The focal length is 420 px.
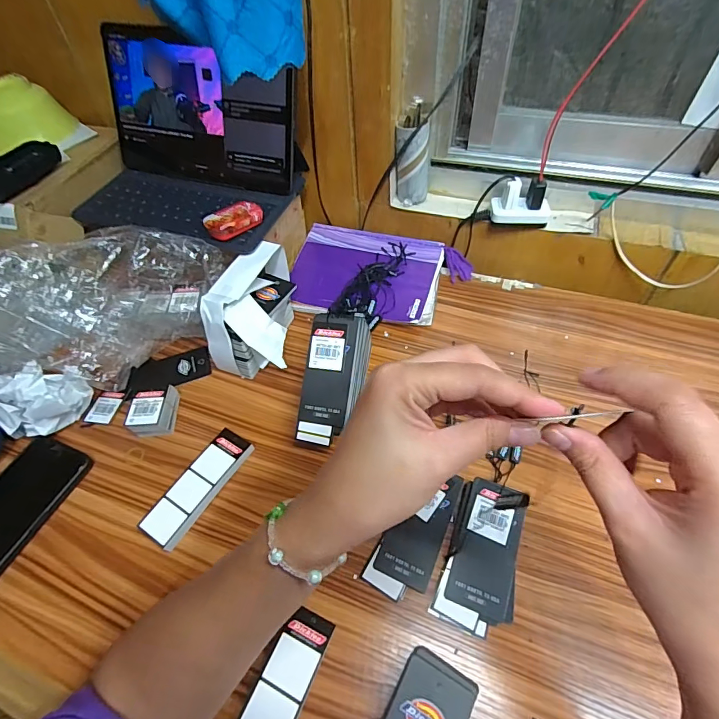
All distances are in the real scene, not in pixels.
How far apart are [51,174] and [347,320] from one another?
452mm

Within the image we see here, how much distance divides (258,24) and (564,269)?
45.7 cm

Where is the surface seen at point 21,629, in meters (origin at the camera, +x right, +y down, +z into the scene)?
(-0.289, 0.231, 0.359)

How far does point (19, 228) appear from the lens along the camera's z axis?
515 mm

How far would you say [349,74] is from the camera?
0.487 meters

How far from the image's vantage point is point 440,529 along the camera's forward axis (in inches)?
15.28

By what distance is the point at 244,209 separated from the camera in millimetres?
509

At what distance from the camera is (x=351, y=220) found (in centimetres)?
63.6

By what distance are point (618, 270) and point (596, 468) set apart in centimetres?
46.3

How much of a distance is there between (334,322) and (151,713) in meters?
0.324

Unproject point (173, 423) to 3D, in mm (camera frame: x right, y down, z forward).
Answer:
(-210, 71, 476)

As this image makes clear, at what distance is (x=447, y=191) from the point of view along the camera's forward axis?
60.9cm

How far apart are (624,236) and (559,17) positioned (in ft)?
0.837

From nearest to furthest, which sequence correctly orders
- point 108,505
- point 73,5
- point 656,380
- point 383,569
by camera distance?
point 656,380 < point 383,569 < point 108,505 < point 73,5

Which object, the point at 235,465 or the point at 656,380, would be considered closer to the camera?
the point at 656,380

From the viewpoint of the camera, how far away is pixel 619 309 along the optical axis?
0.562 m

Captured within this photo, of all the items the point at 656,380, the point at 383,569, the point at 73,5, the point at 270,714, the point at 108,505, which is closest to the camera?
the point at 656,380

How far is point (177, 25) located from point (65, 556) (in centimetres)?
50.2

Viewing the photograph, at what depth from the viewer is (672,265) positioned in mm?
527

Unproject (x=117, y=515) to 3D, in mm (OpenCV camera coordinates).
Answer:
(-238, 153, 415)

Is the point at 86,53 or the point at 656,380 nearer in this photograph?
the point at 656,380

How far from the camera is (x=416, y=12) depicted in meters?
0.461

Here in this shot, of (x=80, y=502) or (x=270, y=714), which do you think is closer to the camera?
(x=270, y=714)
